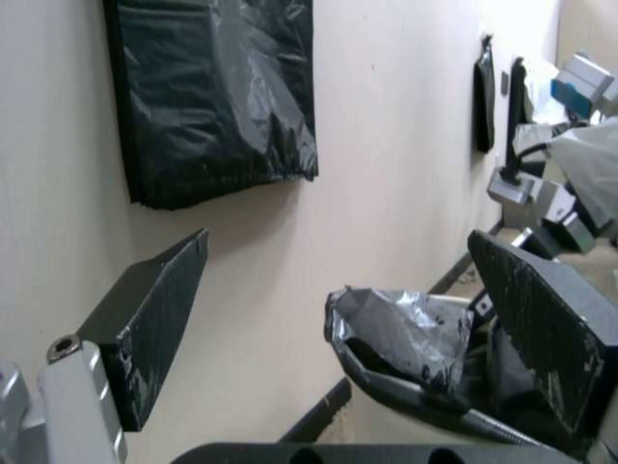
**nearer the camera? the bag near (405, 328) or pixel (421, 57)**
Should be the bag near (405, 328).

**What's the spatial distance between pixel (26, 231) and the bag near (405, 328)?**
Roughly 355 millimetres.

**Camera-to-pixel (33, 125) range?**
It's 281 millimetres away.

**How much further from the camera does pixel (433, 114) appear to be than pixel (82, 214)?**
Close to 671 millimetres.

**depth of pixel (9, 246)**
277 millimetres.

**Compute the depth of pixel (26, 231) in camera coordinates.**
Estimated at 284 millimetres.

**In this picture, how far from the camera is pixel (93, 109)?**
Its depth is about 314 millimetres.

